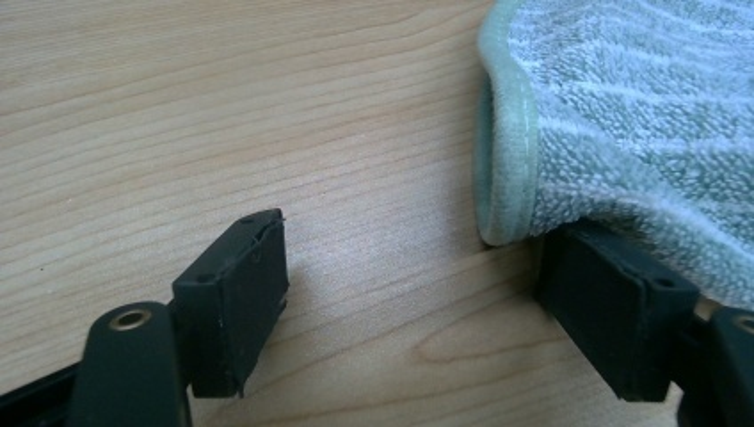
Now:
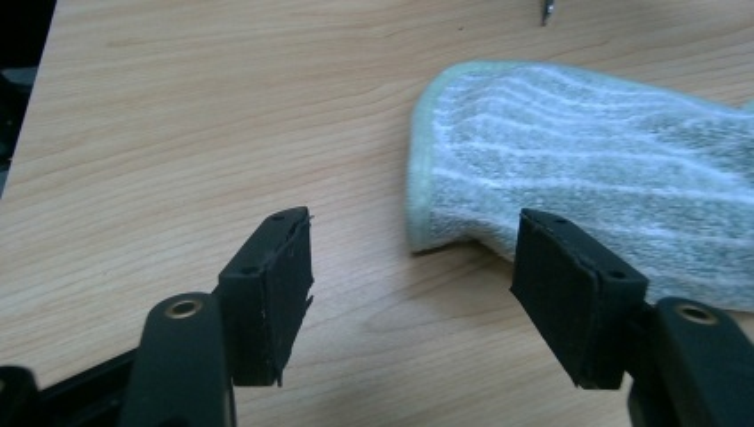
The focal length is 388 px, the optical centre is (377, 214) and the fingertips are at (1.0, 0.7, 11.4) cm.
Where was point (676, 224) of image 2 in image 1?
out of view
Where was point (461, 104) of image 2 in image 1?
[548, 30]
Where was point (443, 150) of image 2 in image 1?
[544, 92]
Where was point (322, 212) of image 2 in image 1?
[348, 183]
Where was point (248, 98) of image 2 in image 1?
[244, 27]
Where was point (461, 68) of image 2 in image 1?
out of view
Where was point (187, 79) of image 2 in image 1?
[164, 1]
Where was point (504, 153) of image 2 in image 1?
[631, 100]
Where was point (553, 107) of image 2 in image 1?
[683, 35]
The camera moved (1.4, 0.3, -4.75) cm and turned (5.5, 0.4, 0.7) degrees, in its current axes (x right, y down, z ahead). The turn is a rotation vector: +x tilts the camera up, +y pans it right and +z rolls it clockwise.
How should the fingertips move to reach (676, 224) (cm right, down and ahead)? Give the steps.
Match in image 1: out of view, so can't triangulate
Estimated depth ~ 12.8 cm
Right of the camera = (x - centre x) * depth / focal length = (676 - 377) * 12.8 / 388 = 9.9 cm
Down from the camera = (y - centre y) * depth / focal length = (224 - 214) * 12.8 / 388 = 0.3 cm
From the fingertips = (right, down, depth) - fingertips = (9.9, 0.3, 12.8) - (1.0, 0.7, 11.4) = (8.9, -0.4, 1.4) cm
Would the fingertips close on that exact spot? no
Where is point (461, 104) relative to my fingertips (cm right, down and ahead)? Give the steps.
Match in image 1: (548, 30)
Lens distortion: small
Corrected for the turn = (548, 30) rotated by (-5.5, -0.4, -0.7) degrees = (536, 72)
Disparity in x = 536 - 461 = 75 px
Pixels from centre = 536 - 377 = 159 px
Depth = (focal length * move right - pixels from centre * move ahead) / disparity = (388 * 1.4 - 159 * (-4.75)) / 75 = (543.2 - (-755.25)) / 75 = 1298.45 / 75 = 17.3 cm
Right of the camera = (x - centre x) * depth / focal length = (461 - 377) * 17.3 / 388 = 3.7 cm
Down from the camera = (y - centre y) * depth / focal length = (104 - 214) * 17.3 / 388 = -4.9 cm
From the fingertips = (right, down, depth) - fingertips = (3.7, -4.9, 17.3) - (1.0, 0.7, 11.4) = (2.7, -5.6, 5.9) cm
Would the fingertips close on that exact spot? no
